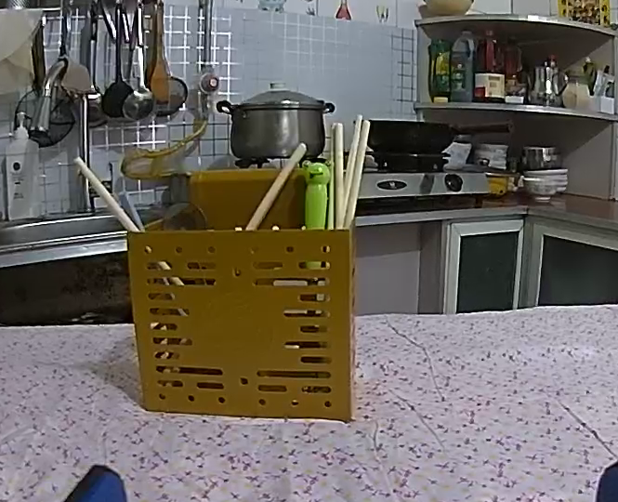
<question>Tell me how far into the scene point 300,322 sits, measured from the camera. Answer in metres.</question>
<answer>Approximately 0.37m</answer>
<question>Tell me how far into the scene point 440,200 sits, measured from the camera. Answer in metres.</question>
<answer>Approximately 1.52m</answer>
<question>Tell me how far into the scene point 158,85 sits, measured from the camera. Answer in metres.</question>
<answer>Approximately 1.48m</answer>
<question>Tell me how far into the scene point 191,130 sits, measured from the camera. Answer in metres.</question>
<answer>Approximately 1.64m</answer>
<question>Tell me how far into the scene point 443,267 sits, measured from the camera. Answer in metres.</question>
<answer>Approximately 1.46m</answer>
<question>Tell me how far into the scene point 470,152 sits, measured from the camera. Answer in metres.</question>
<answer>Approximately 2.06m</answer>
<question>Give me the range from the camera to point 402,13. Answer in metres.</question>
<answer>Approximately 1.96m</answer>
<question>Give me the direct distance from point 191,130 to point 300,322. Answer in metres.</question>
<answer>Approximately 1.38m</answer>
